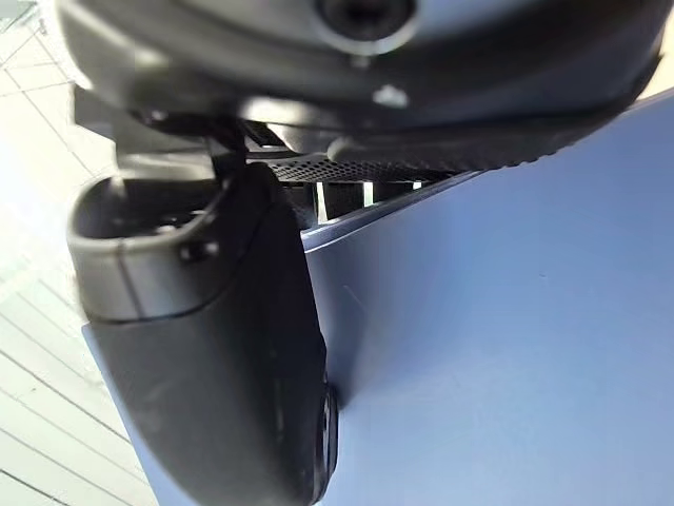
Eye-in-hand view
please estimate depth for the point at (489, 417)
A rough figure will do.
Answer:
109 millimetres.
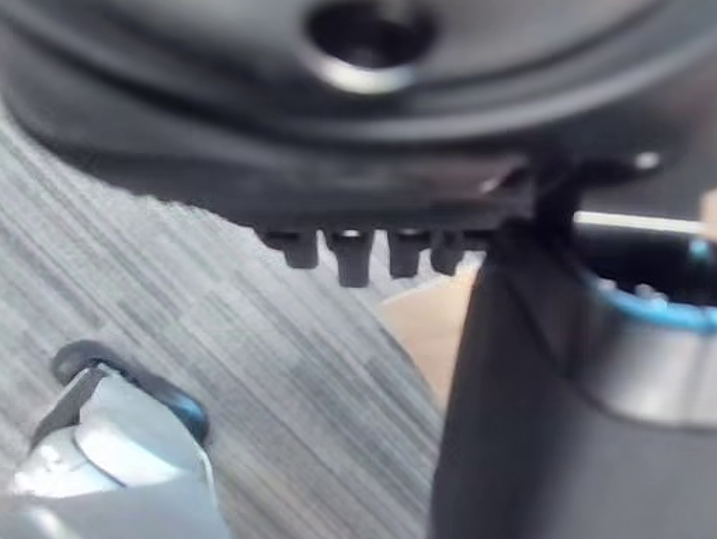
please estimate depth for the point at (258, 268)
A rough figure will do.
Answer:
608 millimetres.
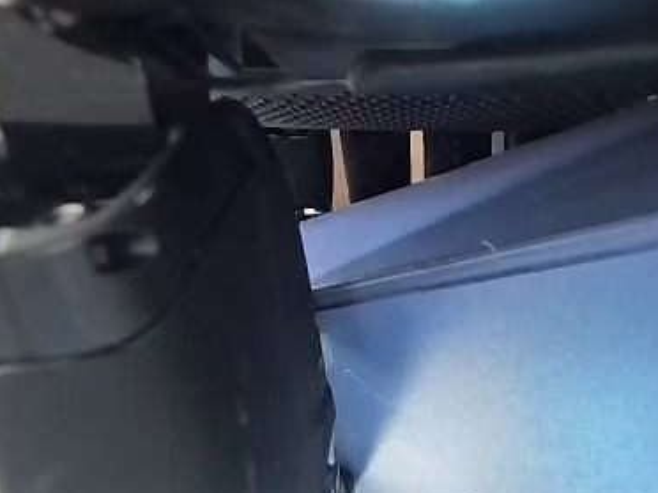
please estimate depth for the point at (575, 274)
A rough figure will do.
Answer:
64 millimetres.
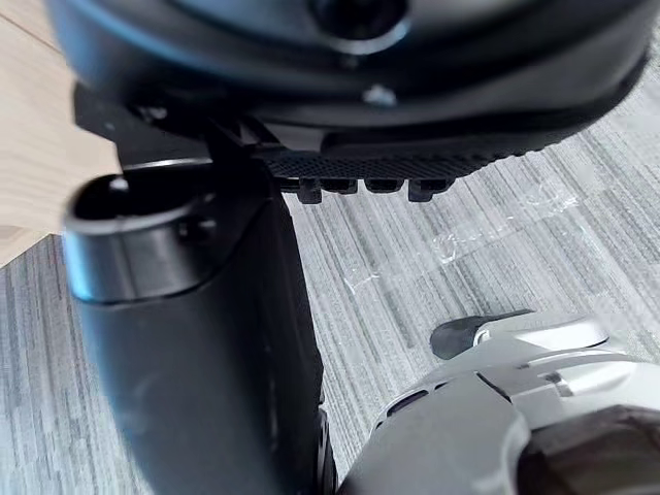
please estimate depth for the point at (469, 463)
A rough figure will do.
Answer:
57 millimetres.
